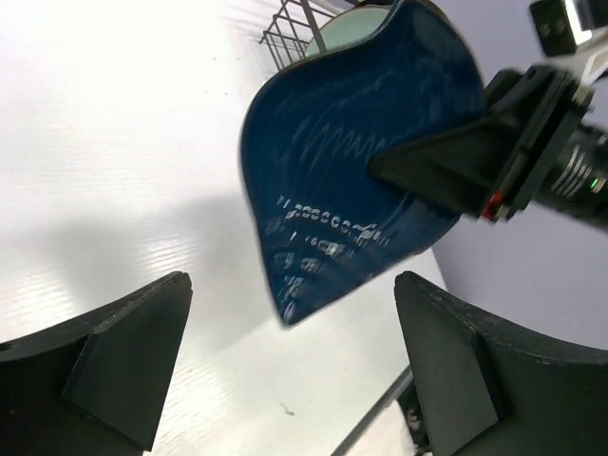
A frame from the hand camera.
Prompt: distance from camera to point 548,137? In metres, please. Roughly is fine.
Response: 0.22 metres

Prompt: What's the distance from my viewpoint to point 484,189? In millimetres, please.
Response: 242 millimetres

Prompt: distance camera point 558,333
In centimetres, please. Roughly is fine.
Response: 76 centimetres

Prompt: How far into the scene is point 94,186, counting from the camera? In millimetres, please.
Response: 311 millimetres

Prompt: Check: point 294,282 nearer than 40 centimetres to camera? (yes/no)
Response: Yes

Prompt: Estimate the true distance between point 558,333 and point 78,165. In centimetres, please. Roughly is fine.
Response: 88 centimetres

